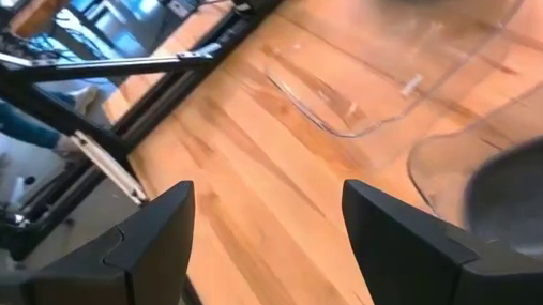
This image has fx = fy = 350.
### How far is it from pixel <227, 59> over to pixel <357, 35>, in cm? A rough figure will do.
It's about 23 cm.

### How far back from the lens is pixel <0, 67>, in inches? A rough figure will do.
About 17 in.

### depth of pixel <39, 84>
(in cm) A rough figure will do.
48 cm.

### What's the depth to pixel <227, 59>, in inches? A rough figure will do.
The camera is 25 in from pixel <227, 59>.

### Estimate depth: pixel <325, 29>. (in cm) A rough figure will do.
It's about 56 cm away.

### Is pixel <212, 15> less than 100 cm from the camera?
Yes.

